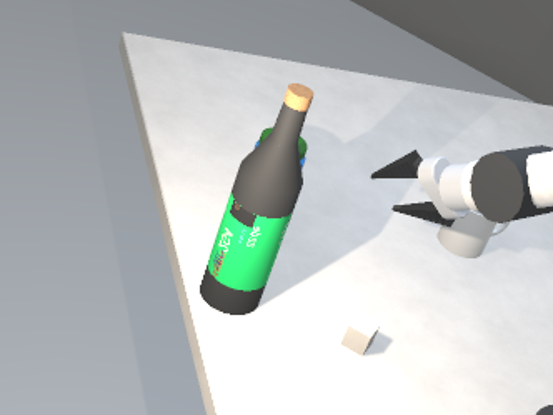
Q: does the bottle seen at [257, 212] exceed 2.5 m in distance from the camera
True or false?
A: false
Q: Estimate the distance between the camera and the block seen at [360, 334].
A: approximately 1.41 m
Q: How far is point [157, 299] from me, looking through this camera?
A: approximately 2.85 m
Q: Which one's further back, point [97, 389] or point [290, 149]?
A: point [97, 389]
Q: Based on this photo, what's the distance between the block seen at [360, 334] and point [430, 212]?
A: approximately 0.22 m
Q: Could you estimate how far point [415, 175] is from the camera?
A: approximately 1.50 m
